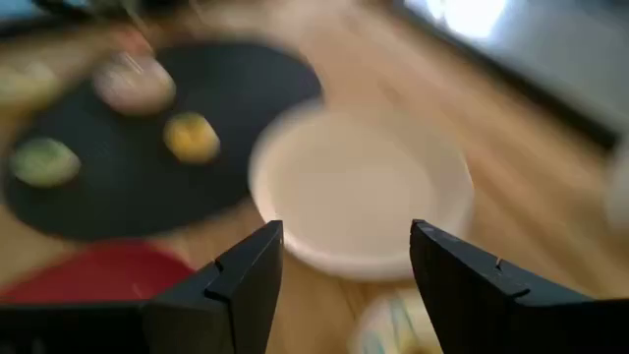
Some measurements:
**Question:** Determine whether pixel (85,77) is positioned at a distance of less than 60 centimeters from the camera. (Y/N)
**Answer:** Y

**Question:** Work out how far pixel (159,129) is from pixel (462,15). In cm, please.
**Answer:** approximately 56.8 centimeters

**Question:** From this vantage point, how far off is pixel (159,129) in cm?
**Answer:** approximately 36.7 centimeters

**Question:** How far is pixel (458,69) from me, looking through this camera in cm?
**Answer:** approximately 41.6 centimeters

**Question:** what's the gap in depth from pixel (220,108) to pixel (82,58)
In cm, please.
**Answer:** approximately 10.2 centimeters

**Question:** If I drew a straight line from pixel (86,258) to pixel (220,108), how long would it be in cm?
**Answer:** approximately 21.0 centimeters

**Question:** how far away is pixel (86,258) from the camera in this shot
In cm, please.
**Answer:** approximately 25.2 centimeters

